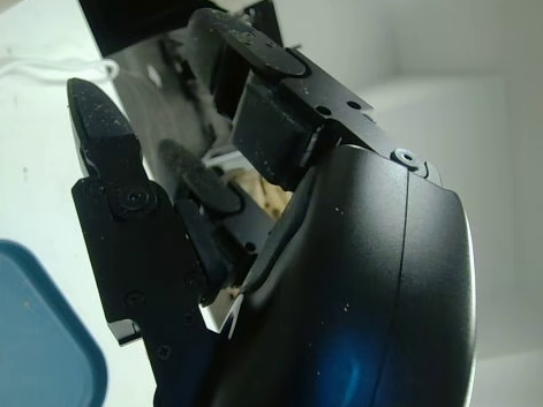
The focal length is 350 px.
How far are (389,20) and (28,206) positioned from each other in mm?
4255

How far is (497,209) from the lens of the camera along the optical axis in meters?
3.521

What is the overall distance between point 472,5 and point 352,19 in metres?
1.060

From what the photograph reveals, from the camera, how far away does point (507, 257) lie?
11.733ft

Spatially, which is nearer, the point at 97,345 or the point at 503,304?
the point at 97,345

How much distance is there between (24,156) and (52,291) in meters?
0.121

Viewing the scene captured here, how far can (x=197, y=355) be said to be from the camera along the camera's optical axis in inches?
2.55

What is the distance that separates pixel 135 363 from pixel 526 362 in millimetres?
3810

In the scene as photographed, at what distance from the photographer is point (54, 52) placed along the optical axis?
1.224ft

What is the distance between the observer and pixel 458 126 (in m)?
3.519

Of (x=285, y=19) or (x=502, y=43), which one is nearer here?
(x=502, y=43)

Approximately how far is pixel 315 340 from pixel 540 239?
3881mm

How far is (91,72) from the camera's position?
439 millimetres

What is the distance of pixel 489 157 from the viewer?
3.454 meters

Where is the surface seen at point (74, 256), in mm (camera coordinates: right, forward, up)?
(-181, 296, -48)

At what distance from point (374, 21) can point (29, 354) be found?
4.282m

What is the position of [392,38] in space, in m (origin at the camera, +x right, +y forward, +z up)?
(1.241, 3.912, 1.709)

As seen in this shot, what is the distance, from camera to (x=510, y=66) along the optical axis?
3085mm

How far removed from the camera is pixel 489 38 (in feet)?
10.462

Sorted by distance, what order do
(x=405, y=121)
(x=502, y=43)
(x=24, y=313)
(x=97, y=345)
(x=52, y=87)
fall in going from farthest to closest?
(x=405, y=121), (x=502, y=43), (x=52, y=87), (x=97, y=345), (x=24, y=313)

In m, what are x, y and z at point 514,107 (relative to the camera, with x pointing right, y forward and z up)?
(1.979, 3.152, 0.776)

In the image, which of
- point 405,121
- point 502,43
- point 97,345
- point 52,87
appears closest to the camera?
point 97,345

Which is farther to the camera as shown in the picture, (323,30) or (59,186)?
(323,30)
